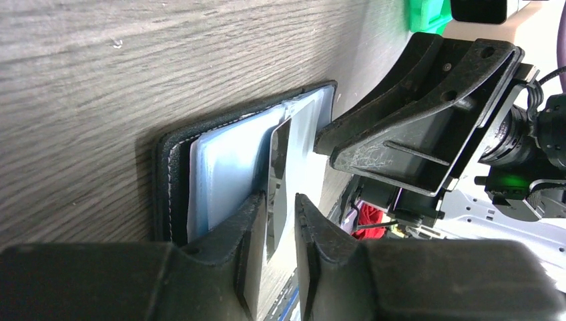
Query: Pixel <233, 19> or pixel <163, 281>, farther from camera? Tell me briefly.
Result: That's pixel <233, 19>.
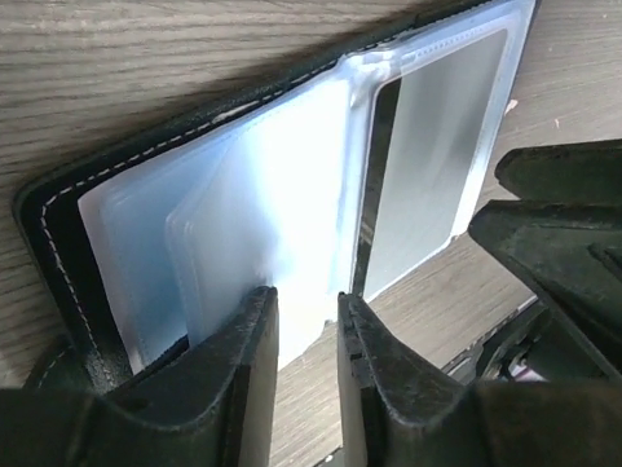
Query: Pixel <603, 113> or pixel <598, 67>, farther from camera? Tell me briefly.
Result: That's pixel <603, 113>.
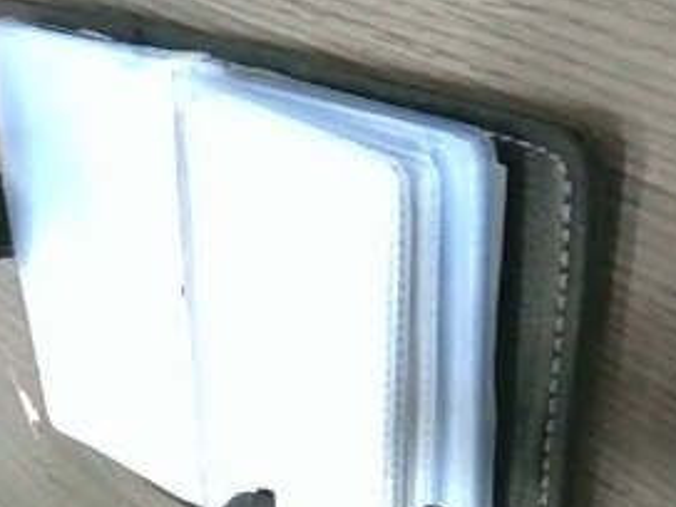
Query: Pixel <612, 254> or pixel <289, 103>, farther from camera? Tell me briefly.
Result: That's pixel <289, 103>.
